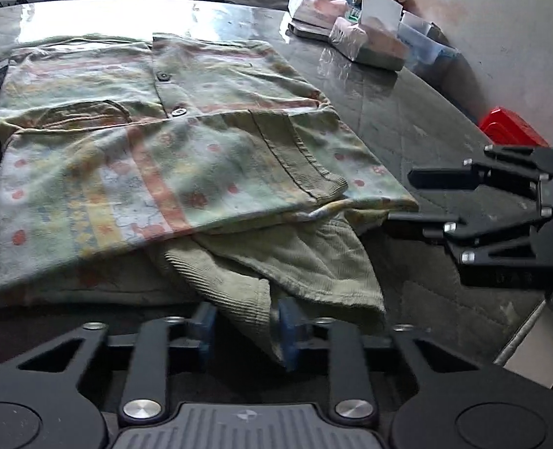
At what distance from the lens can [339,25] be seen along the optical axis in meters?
0.560

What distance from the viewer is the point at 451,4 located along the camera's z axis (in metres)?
1.577

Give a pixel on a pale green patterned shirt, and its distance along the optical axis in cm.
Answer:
[167,148], 23.0 cm

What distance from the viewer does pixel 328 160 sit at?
30.3 centimetres

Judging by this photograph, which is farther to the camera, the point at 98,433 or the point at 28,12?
the point at 28,12

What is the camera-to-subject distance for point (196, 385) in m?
0.154

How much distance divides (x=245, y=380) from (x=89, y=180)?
0.142 meters

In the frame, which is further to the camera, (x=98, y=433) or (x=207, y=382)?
(x=207, y=382)

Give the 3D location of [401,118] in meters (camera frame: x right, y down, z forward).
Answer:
(0.167, -0.138, 0.448)

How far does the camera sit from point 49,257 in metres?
0.147

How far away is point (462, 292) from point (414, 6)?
2149 mm

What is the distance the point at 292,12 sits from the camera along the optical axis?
0.666 m

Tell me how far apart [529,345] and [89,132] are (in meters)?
0.381

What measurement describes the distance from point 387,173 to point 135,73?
265 millimetres

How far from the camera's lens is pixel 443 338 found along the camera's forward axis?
219 millimetres

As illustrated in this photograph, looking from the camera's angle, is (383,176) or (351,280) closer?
(351,280)

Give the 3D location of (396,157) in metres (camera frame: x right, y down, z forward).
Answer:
(0.126, -0.069, 0.361)

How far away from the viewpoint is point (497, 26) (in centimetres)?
140.2
